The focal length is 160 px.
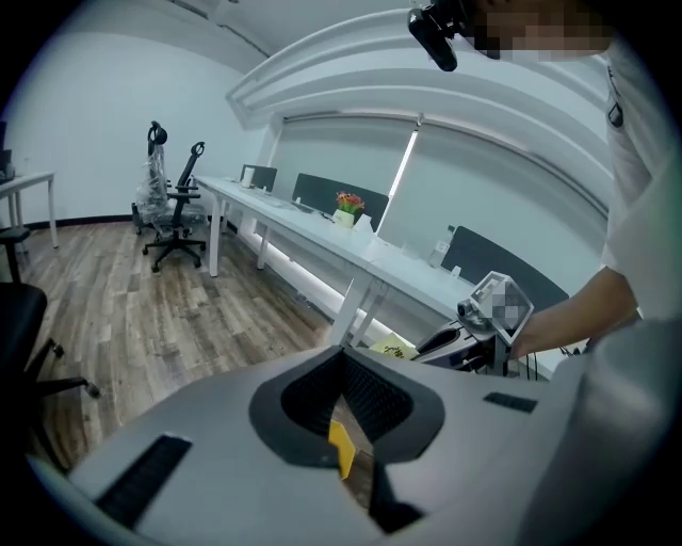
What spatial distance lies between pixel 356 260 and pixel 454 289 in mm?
365

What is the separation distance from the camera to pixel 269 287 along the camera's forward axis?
1.38 metres

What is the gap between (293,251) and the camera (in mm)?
1800

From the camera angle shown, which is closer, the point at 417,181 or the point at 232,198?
the point at 232,198

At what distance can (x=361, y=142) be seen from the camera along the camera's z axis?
119.4 centimetres

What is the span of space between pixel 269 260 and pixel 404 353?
1.76 m

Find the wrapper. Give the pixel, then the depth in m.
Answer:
[391, 344], 0.229 m

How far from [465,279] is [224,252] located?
7.186 ft

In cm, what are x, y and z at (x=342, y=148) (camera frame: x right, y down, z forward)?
(1.5, -113.0, 129.9)

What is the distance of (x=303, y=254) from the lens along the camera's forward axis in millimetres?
1721

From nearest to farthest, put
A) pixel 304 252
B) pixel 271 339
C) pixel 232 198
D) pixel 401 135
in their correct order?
pixel 232 198, pixel 271 339, pixel 401 135, pixel 304 252

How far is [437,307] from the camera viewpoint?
0.32 metres

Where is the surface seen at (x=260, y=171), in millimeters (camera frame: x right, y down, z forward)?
(-840, -1030, 1428)

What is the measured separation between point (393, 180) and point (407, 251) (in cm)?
72.9

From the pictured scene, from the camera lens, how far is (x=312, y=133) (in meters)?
1.46

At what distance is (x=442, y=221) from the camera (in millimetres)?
976

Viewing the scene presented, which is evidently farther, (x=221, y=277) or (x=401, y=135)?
(x=221, y=277)

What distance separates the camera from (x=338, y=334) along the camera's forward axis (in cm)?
50.4
